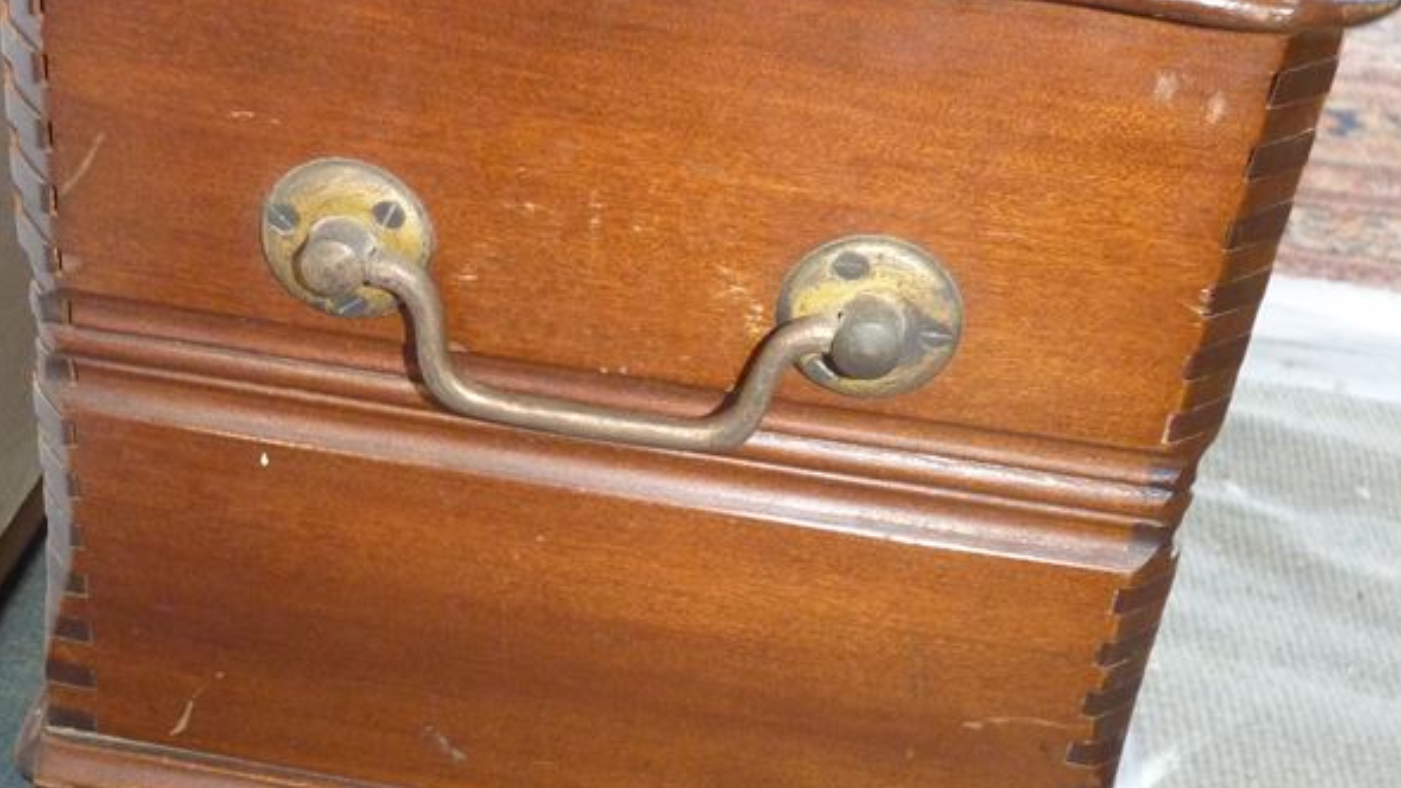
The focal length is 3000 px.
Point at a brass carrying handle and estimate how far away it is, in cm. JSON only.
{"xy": [815, 304], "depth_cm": 61.1}
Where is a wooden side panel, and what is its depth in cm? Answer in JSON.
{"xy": [647, 145], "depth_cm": 60.7}
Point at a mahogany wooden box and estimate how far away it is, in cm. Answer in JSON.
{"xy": [613, 179], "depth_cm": 61.1}
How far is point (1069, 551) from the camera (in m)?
0.639
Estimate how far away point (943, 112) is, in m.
0.592
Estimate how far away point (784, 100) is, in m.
0.596
